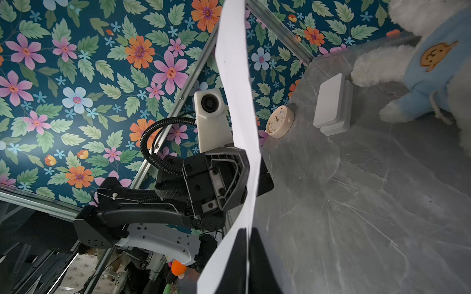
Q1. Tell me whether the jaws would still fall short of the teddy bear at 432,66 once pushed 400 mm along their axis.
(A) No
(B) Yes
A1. A

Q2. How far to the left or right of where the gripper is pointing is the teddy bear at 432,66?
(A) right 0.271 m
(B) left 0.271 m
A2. A

